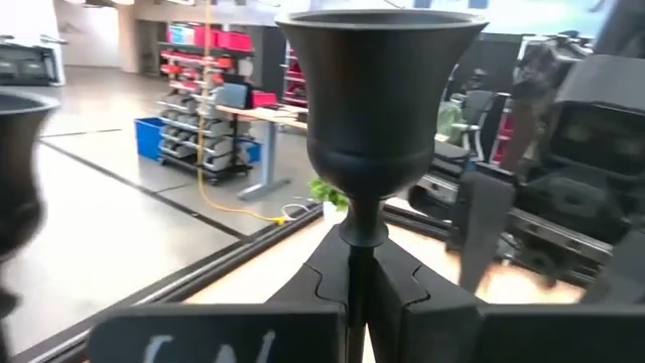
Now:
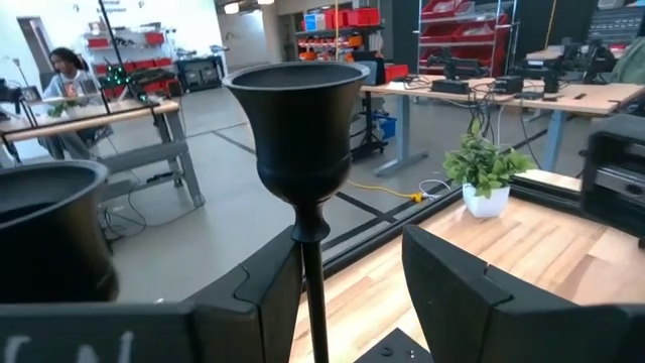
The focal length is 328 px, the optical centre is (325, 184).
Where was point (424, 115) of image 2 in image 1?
[288, 143]
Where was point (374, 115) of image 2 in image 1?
[240, 138]
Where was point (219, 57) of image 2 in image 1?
[50, 50]
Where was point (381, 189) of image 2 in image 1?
[245, 212]
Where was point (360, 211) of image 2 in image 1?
[222, 234]
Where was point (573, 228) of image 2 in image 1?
[406, 239]
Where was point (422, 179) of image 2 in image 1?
[285, 204]
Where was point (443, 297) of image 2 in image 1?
on the gripper
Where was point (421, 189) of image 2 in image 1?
[284, 212]
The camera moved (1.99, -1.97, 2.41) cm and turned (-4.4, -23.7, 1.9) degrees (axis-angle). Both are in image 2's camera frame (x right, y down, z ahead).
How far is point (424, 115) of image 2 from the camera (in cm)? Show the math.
In image 1: (288, 143)
Lens distortion: small
With the camera's turn undone = (288, 143) rotated by (4.4, 23.7, -1.9) degrees = (425, 114)
Parallax in x = 425 - 424 = 1 px, too small to triangulate
Estimated depth ≈ 458.7 cm
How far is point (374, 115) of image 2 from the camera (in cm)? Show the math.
In image 1: (240, 138)
Lens distortion: small
With the camera's turn undone = (240, 138) rotated by (4.4, 23.7, -1.9) degrees = (376, 113)
Parallax in x = 376 - 374 = 2 px, too small to triangulate
Estimated depth ≈ 343.0 cm
